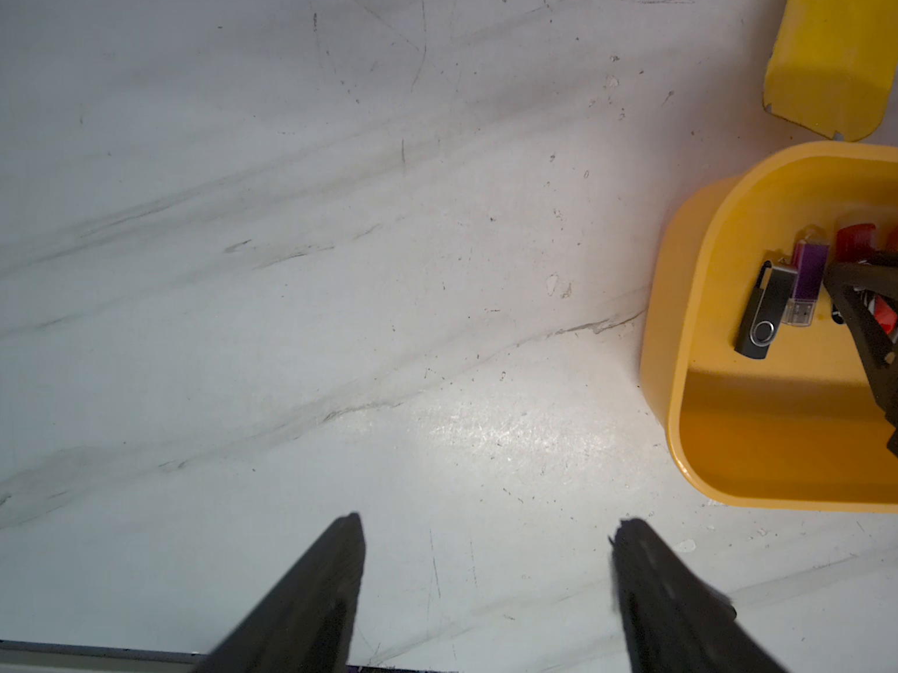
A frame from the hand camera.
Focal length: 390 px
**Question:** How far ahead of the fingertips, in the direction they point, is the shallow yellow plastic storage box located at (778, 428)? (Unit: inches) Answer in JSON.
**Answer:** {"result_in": 5}

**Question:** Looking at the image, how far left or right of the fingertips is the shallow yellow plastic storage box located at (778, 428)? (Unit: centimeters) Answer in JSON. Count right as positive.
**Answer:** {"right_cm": 18}

